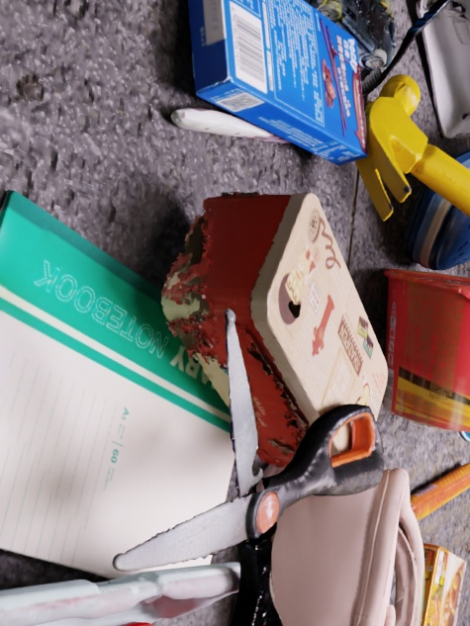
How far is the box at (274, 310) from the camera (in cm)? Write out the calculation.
Opposite edges: (207, 199), (306, 431)
Actual size ≈ 14.2 cm
Size in pixels = sqrt((306 - 207)^2 + (431 - 199)^2) = 252 px
Focal length ≈ 910 px
Depth = focal length * actual size / size in pixels = 910 * 14.2 / 252 = 51.3 cm
